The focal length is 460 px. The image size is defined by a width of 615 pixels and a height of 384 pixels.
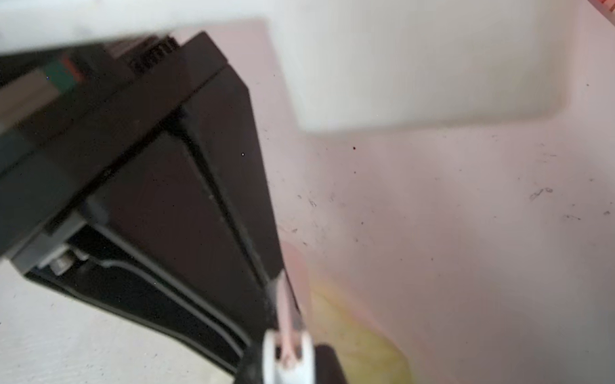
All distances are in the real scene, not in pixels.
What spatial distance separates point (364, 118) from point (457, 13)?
0.013m

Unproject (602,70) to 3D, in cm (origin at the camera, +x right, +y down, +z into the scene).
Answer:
(30.4, -11.9, 47.3)

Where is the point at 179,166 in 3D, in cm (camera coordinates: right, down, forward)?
(-2.6, -0.5, 9.3)

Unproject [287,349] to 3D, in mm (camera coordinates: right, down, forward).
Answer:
(-4, 28, 97)

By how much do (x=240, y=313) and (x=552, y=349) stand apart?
0.950 ft

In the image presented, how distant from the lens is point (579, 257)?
0.363m

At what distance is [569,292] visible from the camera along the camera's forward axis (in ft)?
1.144

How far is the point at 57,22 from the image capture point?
2.05 inches

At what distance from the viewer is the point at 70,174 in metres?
0.074

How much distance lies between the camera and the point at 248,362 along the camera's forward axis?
3.65 inches

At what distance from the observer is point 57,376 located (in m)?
0.296

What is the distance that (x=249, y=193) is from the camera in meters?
0.110

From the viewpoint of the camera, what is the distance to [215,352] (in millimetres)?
124

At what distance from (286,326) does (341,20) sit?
0.238 feet

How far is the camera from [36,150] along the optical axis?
0.233 ft
